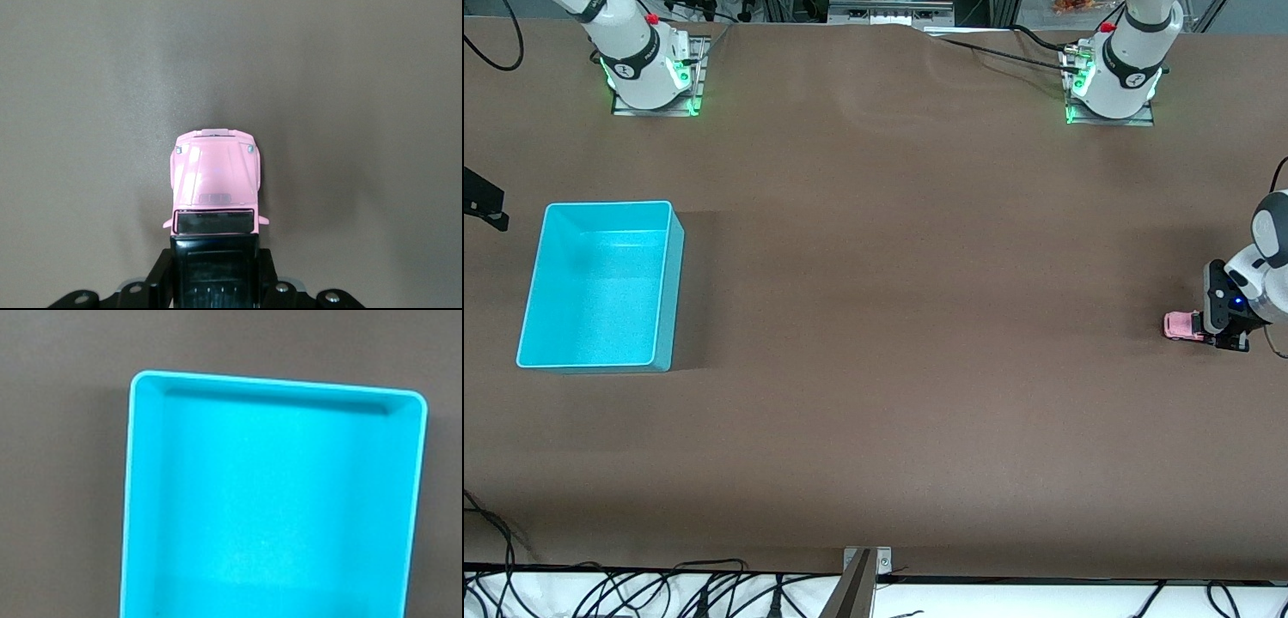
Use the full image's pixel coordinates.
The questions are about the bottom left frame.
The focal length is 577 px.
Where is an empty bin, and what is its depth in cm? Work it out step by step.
Pixel: (128, 565)
Opposite edges: (122, 553), (409, 576)
Size in the image = sqrt((409 - 122)^2 + (576 - 553)^2) = 288 px
Actual size: about 24.6 cm
Depth = focal length * actual size / size in the image = 577 * 24.6 / 288 = 49.3 cm
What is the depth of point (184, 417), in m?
0.571
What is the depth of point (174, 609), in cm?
59.5
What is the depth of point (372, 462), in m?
0.572
